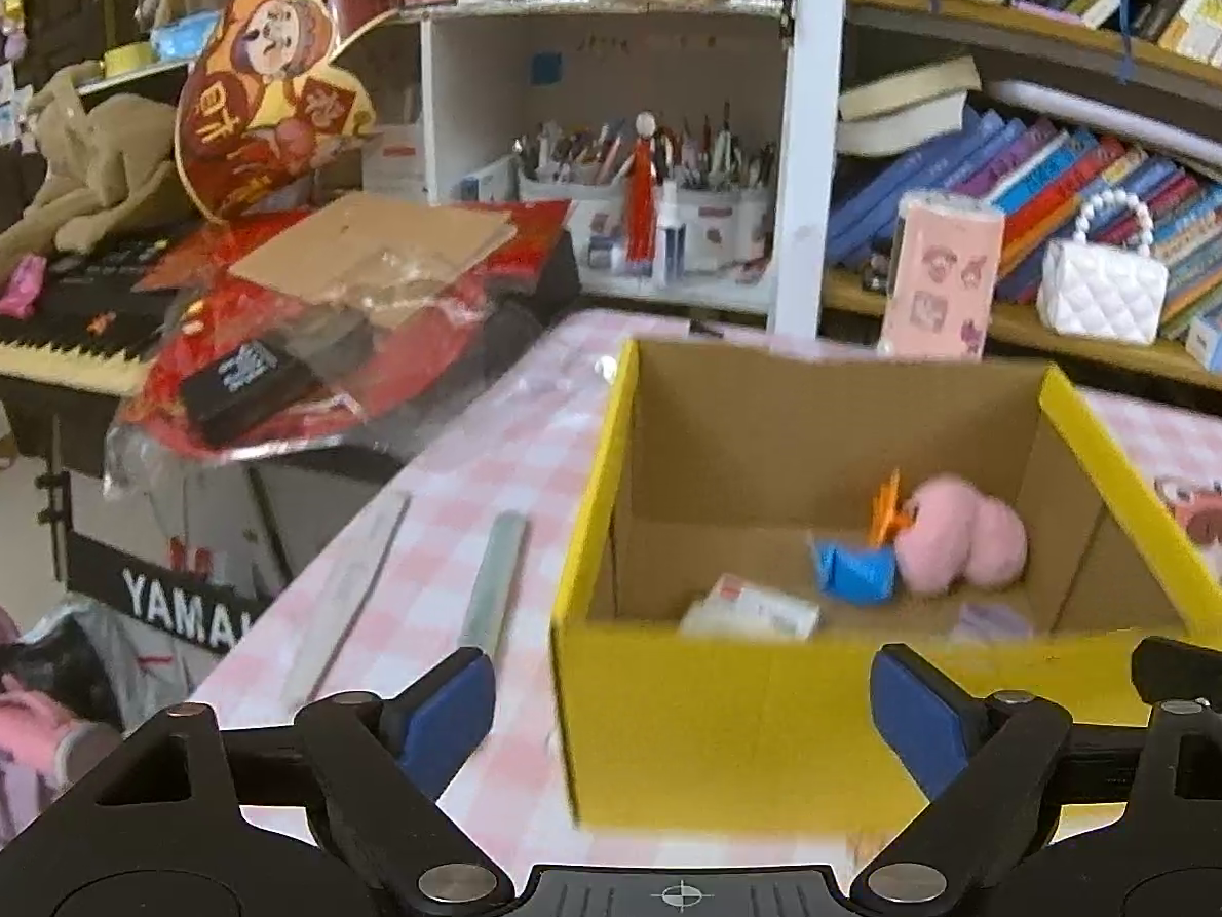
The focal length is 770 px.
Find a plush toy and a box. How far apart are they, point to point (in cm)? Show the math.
Plush toy: at (964, 536), depth ≈ 38.6 cm
Box: at (730, 453), depth ≈ 42.3 cm
Gap across the image ≈ 13.0 cm
Depth gap = 42.3 - 38.6 = 3.7 cm
Total distance = sqrt(gap across the image^2 + depth gap^2) = sqrt(13.0^2 + 3.7^2) = 13.5 cm
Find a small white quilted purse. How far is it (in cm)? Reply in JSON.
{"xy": [1095, 291], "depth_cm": 61.8}
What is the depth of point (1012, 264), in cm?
67.8
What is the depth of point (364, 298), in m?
0.587
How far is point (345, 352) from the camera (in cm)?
52.8
